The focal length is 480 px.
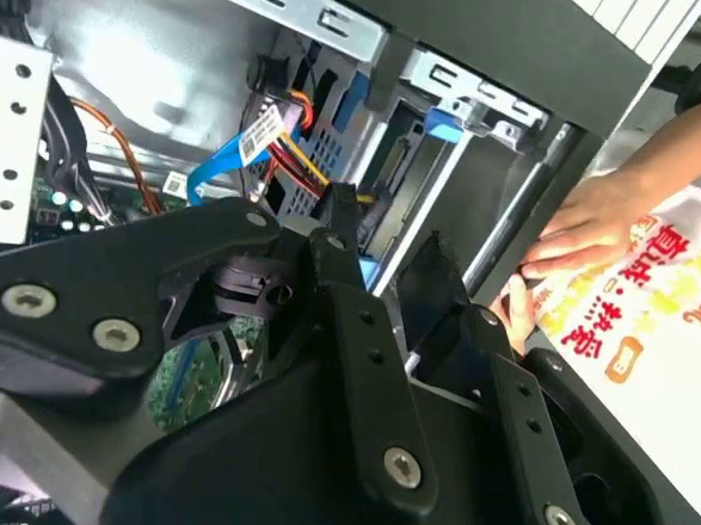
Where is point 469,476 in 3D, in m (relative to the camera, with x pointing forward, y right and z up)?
(0.075, 0.019, -0.034)

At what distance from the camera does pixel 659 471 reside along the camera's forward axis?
0.299ft

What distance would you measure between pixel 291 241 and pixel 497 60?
0.109m

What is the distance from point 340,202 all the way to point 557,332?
28.50 inches

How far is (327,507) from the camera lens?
0.061 meters

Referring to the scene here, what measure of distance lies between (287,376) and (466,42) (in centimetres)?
13.4

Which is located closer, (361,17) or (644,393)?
(361,17)

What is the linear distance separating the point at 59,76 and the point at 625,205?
1.652ft

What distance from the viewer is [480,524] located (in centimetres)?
6.8

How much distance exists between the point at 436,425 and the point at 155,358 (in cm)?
4.7

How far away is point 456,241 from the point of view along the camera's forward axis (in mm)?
265

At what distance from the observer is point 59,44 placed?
251mm

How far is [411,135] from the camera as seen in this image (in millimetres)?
197

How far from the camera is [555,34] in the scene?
17.4 cm

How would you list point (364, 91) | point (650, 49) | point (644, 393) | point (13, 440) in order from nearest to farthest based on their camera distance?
point (13, 440), point (364, 91), point (650, 49), point (644, 393)

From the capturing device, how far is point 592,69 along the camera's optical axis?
0.630ft

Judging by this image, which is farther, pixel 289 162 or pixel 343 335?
pixel 289 162

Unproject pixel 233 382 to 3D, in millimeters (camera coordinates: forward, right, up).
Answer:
(343, -85, -87)

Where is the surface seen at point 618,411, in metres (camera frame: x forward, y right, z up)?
(0.698, 0.398, -0.221)

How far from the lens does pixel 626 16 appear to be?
1.359ft

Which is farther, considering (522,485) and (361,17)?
(361,17)

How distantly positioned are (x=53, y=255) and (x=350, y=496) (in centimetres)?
5.7

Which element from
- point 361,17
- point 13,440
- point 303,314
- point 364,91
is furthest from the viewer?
point 364,91
